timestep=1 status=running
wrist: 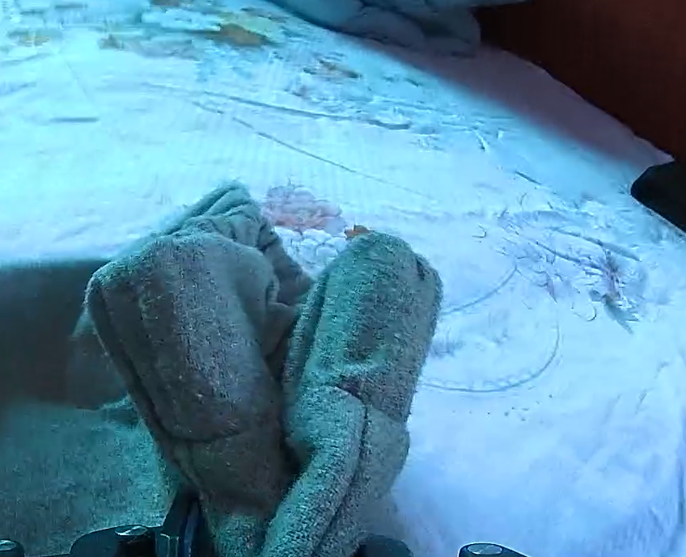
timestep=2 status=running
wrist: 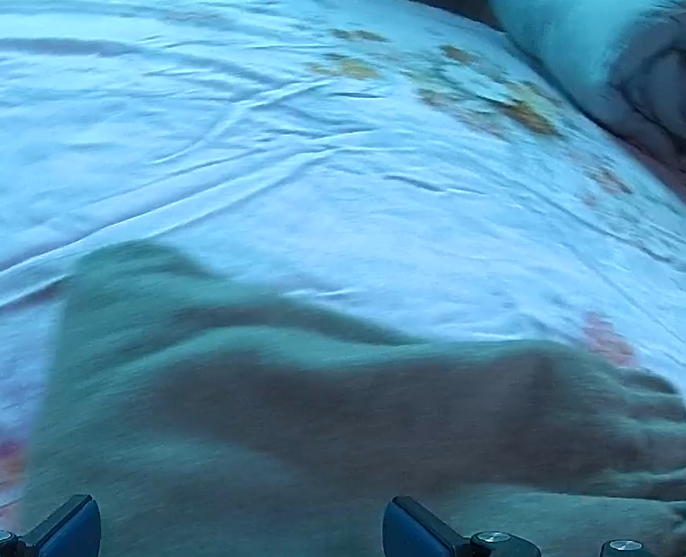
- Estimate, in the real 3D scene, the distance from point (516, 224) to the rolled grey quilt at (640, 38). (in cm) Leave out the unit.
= 58.7
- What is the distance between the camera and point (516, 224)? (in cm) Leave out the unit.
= 51.8
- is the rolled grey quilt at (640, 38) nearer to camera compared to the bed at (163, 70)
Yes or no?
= No.
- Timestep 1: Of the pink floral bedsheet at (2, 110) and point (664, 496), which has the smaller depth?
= point (664, 496)
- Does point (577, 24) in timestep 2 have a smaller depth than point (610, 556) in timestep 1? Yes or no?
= No.
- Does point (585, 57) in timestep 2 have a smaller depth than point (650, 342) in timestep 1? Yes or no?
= No.
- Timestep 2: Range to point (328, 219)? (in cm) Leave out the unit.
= 41.7
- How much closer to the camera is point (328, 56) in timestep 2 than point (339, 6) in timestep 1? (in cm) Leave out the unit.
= 25.4
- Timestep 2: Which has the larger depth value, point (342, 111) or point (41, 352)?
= point (342, 111)
